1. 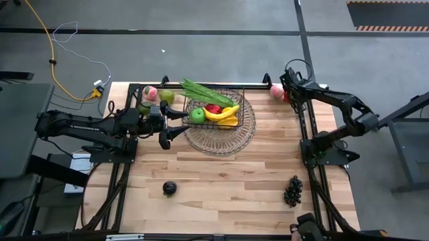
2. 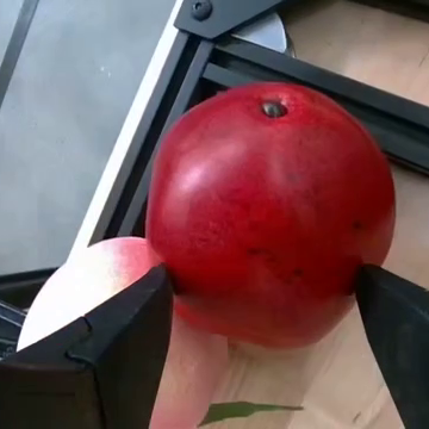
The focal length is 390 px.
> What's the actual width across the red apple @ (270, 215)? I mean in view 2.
Maybe 67 millimeters.
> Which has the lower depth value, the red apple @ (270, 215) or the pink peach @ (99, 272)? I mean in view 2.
The red apple is closer to the camera.
